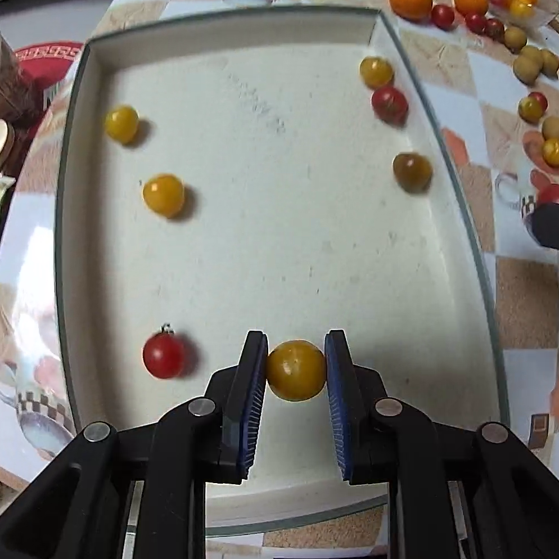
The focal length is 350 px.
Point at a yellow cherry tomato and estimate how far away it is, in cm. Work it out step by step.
Pixel: (163, 193)
Opposite edges: (150, 209), (179, 180)
Size in pixels = sqrt((179 - 150)^2 + (209 - 180)^2) = 41 px
True size: about 2.1 cm
Distance from the camera = focal length * true size / size in pixels = 350 * 2.1 / 41 = 17.9 cm
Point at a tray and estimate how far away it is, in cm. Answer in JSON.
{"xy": [300, 239], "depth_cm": 18.5}
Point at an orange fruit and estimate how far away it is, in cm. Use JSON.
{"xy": [410, 0], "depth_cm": 22.3}
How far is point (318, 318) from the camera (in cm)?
17.6
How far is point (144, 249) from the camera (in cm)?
17.5
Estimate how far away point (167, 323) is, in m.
0.167
